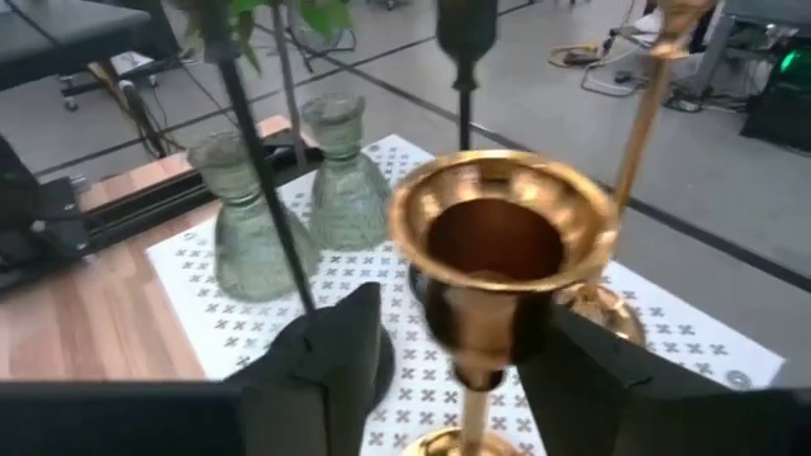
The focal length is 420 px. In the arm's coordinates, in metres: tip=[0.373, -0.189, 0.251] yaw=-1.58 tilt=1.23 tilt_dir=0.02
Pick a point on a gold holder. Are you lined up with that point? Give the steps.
Gold holder: at (494, 253)
Going straight down, the gripper lands at: (446, 301)
Gap right in the image ≈ 0.010 m
Gap up in the image ≈ -0.004 m
Image right, in the arm's axes = (cos(yaw), sin(yaw)) = (cos(-1.58), sin(-1.58)) = (-0.009, -1.000)
Image up, in the arm's axes = (-sin(yaw), cos(yaw)) = (1.000, -0.009)
Move = gap right * image right + gap up * image up = 0.010 * (-0.009, -1.000) + (-0.004) * (1.000, -0.009) = (-0.004, -0.010) m
Target = tip + move = (0.373, -0.189) + (-0.004, -0.010) = (0.369, -0.199) m
Length of the move = sqrt((-0.004)^2 + (-0.010)^2) = 0.011 m
Lined up (within 0.02 m)? 0.011 < 0.02, so yes
